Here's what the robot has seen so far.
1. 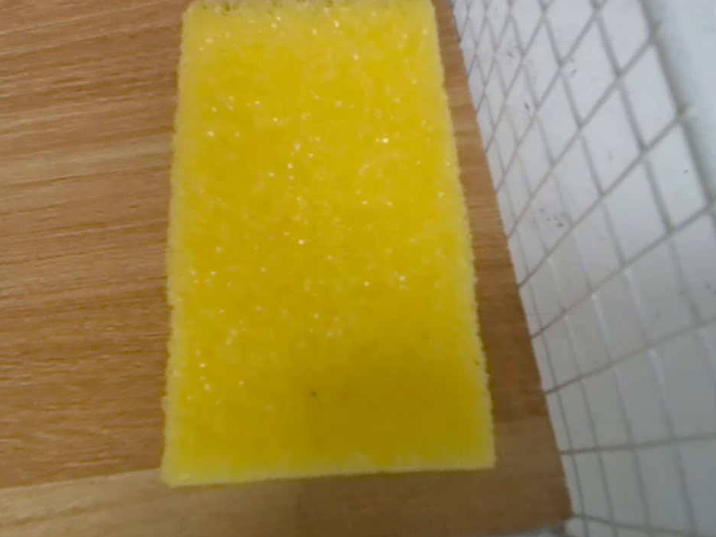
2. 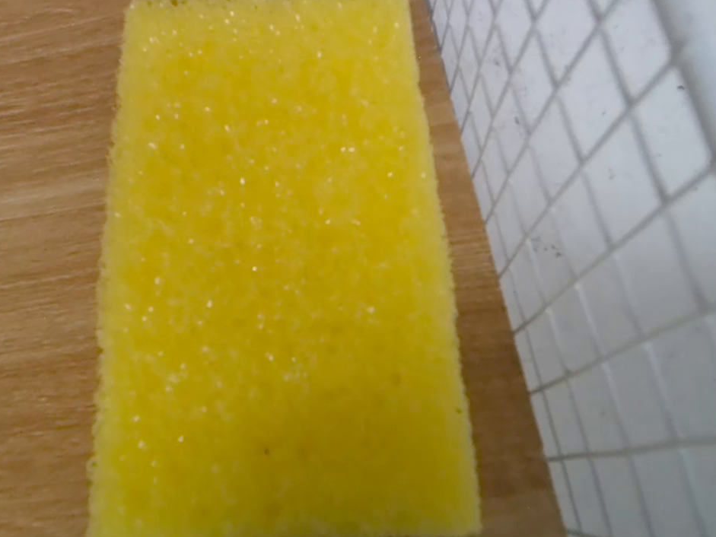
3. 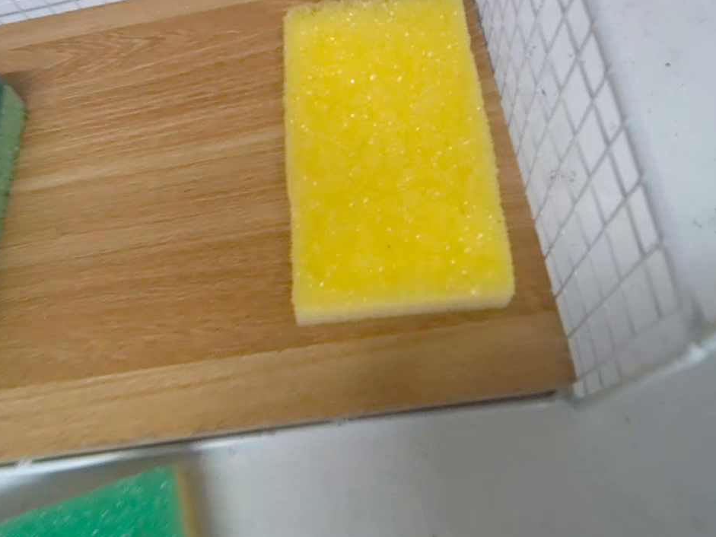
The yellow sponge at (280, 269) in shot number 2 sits 9.9 cm from the camera.
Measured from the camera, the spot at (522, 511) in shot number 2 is 10.7 cm away.
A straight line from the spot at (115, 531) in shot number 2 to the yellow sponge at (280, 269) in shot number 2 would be 5.2 cm long.
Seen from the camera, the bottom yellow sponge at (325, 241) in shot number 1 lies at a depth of 11.7 cm.
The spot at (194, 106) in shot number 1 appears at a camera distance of 12.8 cm.
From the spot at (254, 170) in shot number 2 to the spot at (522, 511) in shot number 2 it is 8.6 cm.
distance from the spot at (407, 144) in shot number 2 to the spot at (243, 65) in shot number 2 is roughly 4.1 cm
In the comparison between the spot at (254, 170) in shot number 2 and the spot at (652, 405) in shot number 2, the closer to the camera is the spot at (652, 405) in shot number 2.
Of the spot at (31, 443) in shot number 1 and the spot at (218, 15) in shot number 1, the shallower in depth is the spot at (31, 443) in shot number 1.
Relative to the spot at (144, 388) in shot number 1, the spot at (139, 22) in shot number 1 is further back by 3.7 cm.
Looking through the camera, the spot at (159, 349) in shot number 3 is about 17.4 cm away.
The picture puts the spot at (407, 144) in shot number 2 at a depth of 10.9 cm.
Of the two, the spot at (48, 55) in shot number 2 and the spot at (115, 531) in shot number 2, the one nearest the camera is the spot at (115, 531) in shot number 2.
